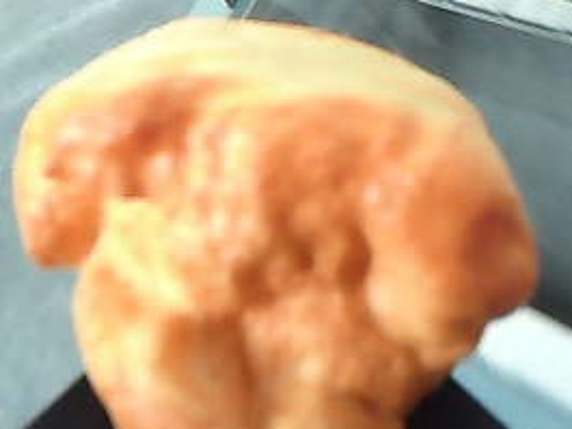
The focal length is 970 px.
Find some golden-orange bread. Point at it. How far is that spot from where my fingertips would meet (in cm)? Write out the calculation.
Where the fingertips would meet: pixel (266, 329), depth: about 12.3 cm
Golden-orange bread: pixel (288, 212), depth: about 8.0 cm
Ahead = object depth - fingertip depth = 8.0 - 12.3 = -4.3 cm
Right of the fingertips: about 0.1 cm
Down from the fingertips: about -2.0 cm
Straight-line distance = sqrt(ahead^2 + right^2 + down^2) = sqrt((-4.3)^2 + 0.1^2 + (-2.0)^2) = 4.7 cm
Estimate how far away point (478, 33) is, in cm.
39.8
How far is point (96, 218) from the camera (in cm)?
8.6
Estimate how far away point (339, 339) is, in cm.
7.9
